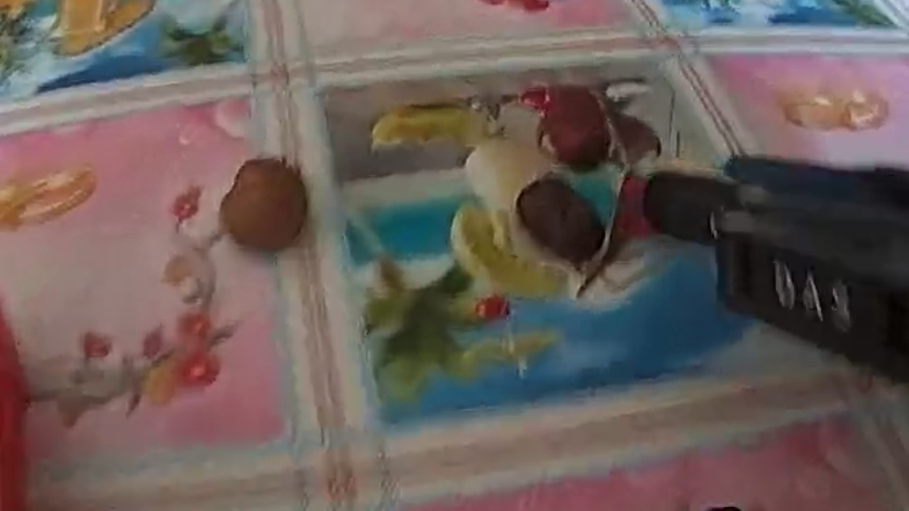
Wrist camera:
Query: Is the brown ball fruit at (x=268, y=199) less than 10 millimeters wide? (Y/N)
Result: N
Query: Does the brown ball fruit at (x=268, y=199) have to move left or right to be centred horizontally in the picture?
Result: right
